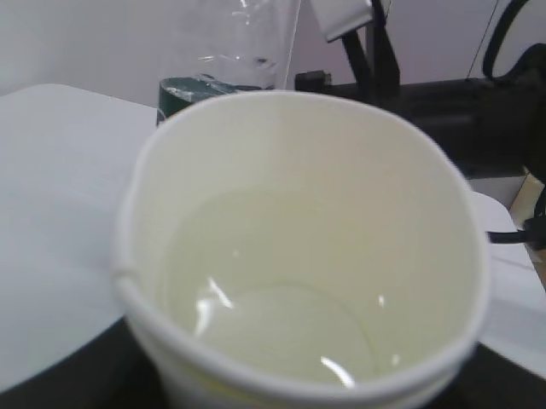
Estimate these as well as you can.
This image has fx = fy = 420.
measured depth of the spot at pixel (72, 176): 36 centimeters
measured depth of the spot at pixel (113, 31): 62 centimeters
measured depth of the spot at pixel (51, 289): 26 centimeters
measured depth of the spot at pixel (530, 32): 129 centimeters
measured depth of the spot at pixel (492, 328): 29 centimeters
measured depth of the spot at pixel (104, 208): 33 centimeters
